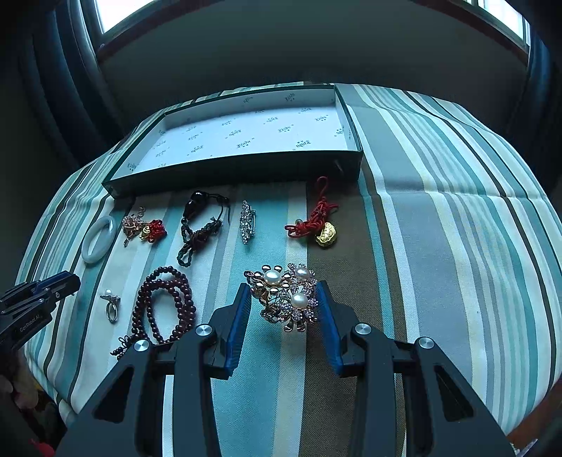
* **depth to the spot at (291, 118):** 28.6 cm.
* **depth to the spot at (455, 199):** 16.5 cm.
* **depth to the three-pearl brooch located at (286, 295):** 11.6 cm.
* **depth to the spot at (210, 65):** 56.6 cm.
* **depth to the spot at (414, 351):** 6.3 cm.
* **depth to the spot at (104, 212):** 23.2 cm.
